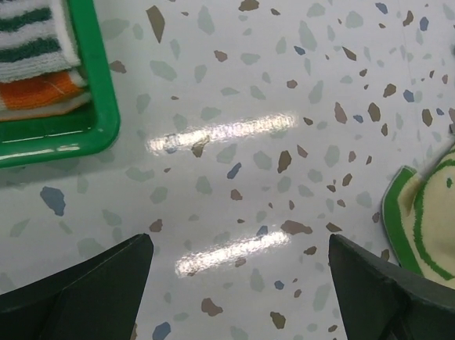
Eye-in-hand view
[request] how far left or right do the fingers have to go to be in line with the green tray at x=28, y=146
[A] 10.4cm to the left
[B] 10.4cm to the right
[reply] [A]
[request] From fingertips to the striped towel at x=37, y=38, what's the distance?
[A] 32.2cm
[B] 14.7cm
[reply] [B]
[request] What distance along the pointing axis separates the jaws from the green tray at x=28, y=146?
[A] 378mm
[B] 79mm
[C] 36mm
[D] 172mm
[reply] [C]
